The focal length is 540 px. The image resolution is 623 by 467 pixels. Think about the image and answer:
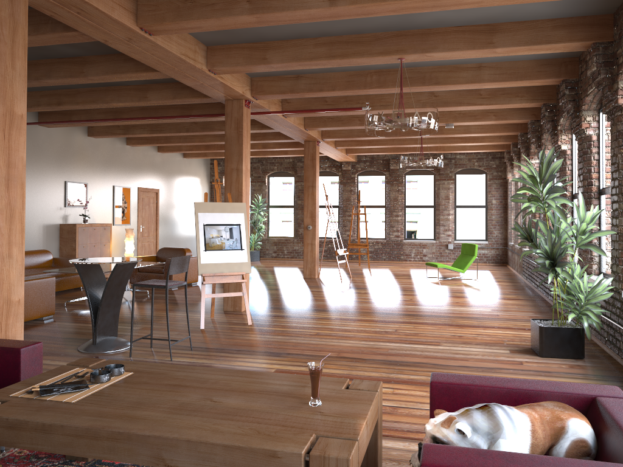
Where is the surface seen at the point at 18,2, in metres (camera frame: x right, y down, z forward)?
(-2.03, -1.43, 3.74)

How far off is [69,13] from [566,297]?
5319 mm

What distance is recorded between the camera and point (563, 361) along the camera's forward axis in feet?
17.0

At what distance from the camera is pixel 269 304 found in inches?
334

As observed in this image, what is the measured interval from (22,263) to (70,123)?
644cm

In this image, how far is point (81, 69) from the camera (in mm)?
6791

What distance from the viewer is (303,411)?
7.50 ft

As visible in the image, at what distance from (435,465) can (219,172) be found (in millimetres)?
16624

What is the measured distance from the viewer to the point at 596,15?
5322 mm

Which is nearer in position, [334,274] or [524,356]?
[524,356]

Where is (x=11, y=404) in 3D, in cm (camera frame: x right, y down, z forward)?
(-131, 86, 236)

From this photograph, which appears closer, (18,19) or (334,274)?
(18,19)

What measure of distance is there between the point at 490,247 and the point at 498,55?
35.4ft

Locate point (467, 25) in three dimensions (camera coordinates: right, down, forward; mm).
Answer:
(1630, -1910, 5629)

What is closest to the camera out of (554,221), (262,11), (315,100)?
(262,11)

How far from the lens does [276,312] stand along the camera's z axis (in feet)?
25.5

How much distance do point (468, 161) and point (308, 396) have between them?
1435cm

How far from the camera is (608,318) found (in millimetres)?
5522

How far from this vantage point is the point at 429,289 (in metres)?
10.4

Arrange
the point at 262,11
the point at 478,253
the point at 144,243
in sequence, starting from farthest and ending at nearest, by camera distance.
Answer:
the point at 478,253 → the point at 144,243 → the point at 262,11

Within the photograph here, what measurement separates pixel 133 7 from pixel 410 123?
2.87m

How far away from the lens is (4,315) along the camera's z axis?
3.63m

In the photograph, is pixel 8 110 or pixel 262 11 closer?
pixel 8 110
